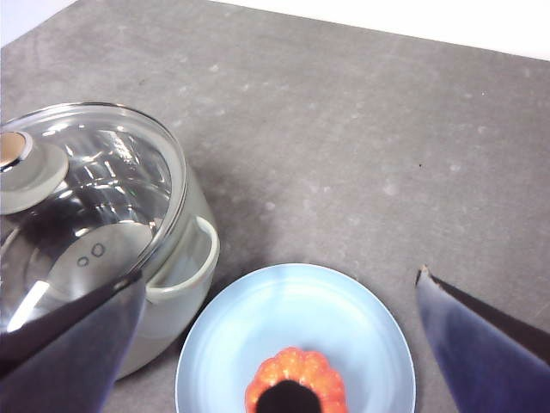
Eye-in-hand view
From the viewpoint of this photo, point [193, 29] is 72.3 centimeters away.
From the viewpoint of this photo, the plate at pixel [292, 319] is 37.7 centimeters away.
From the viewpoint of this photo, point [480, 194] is 44.9 centimeters away.
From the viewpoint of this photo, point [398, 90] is 57.2 centimeters away.
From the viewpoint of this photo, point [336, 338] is 36.2 centimeters away.
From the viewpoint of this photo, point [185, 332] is 37.6 centimeters away.
